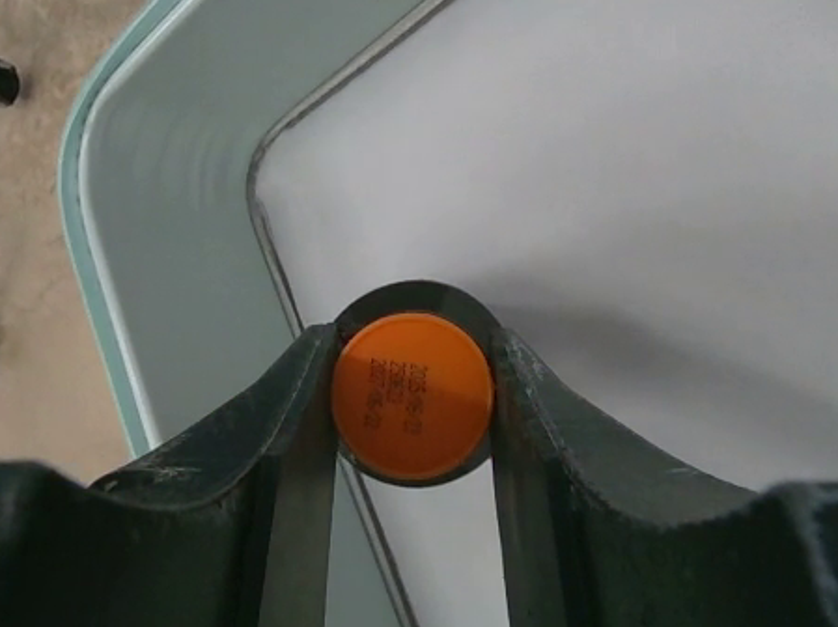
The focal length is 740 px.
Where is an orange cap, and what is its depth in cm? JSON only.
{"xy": [411, 396], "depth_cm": 12.6}
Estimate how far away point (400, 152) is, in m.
0.246
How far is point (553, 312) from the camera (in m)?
0.217
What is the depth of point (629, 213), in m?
0.205
